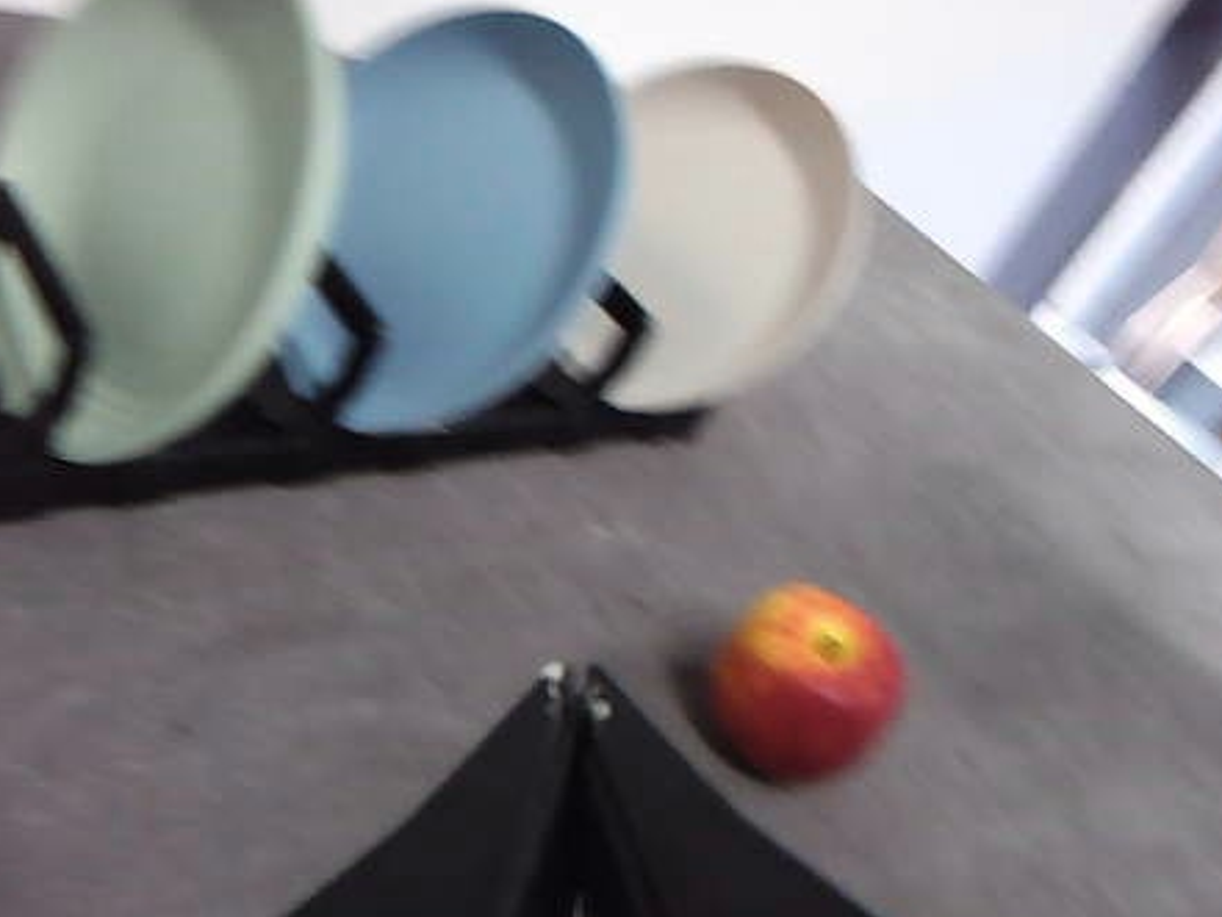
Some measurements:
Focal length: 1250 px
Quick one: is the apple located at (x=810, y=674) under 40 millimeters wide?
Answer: nope
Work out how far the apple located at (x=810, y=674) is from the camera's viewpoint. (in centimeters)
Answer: 47.5 centimeters
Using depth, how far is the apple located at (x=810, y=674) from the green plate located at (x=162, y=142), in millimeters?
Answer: 322 millimeters
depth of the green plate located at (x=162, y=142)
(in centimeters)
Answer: 49.0 centimeters
